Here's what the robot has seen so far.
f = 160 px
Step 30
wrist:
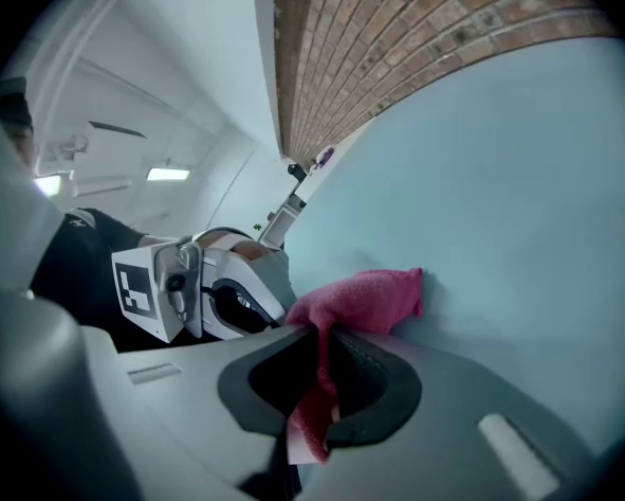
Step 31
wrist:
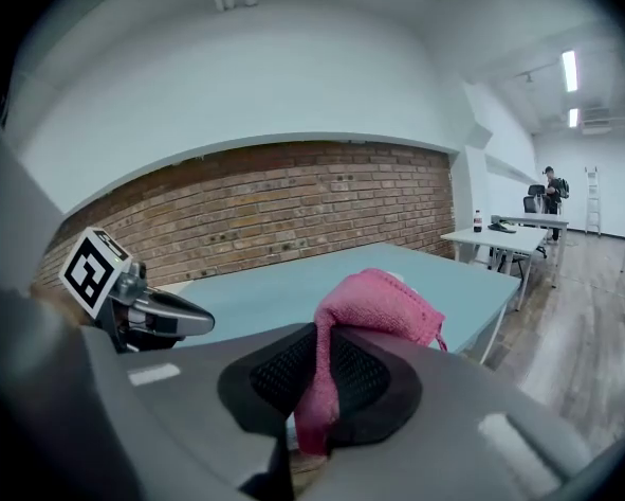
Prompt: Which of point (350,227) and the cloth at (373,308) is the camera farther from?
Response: point (350,227)

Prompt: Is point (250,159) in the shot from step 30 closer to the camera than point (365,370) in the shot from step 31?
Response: No

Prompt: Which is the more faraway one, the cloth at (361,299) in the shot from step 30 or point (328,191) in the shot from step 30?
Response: point (328,191) in the shot from step 30

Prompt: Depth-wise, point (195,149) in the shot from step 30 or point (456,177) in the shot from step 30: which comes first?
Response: point (456,177) in the shot from step 30

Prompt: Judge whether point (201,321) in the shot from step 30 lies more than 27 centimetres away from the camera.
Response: No

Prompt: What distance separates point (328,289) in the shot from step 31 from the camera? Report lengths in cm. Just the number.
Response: 50.0

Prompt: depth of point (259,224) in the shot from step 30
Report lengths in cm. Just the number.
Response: 385.7

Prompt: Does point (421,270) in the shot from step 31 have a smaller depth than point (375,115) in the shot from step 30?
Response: Yes

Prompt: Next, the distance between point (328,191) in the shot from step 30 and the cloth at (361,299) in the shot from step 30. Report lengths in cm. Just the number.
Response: 54.5

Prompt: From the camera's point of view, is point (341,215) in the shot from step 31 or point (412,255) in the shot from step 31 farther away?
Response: point (341,215) in the shot from step 31

